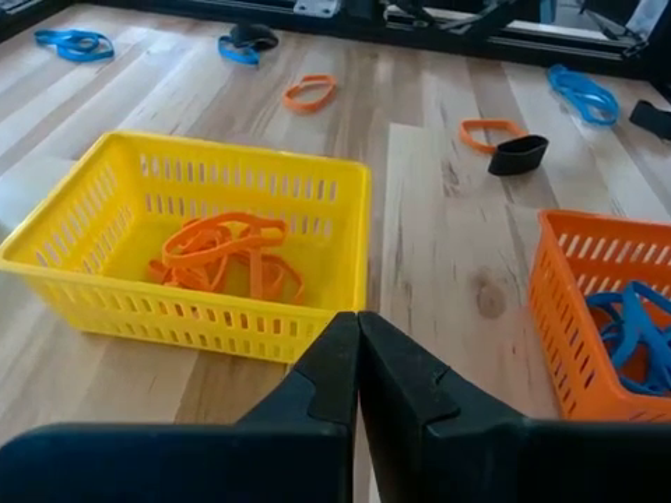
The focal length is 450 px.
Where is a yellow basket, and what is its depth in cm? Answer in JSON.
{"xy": [150, 180], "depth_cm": 27.0}
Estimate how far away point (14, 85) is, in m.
0.404
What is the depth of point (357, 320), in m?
0.099
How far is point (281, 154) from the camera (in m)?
0.252
